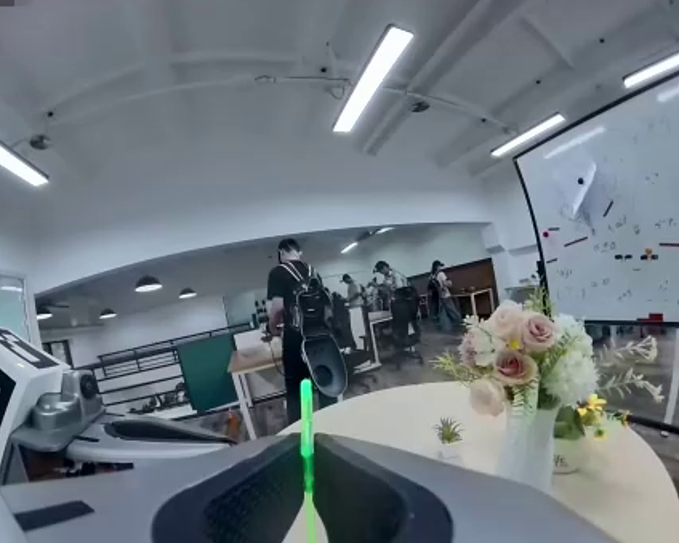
**Question:** Is the spot at x=228, y=167 less than 2 m out from the lens? Yes or no?
**Answer:** no

**Question:** Say how far the spot at x=199, y=370 is from the spot at x=279, y=236.
**Answer:** around 1.91 m

**Question:** How far are the spot at x=170, y=111 and the spot at x=160, y=313 from each other?
**Answer:** around 3.07 m

**Question:** If I'm looking through this camera, how far away is the spot at x=199, y=370?
**Answer:** around 2.35 m

**Question:** Report the depth value at the spot at x=160, y=313.
**Answer:** around 3.45 m

**Question:** The spot at x=250, y=241 vs the spot at x=325, y=261, which is nearer the lens?
**Answer:** the spot at x=250, y=241

**Question:** Estimate the distance between the camera and the spot at x=279, y=236.
**Answer:** around 3.02 m

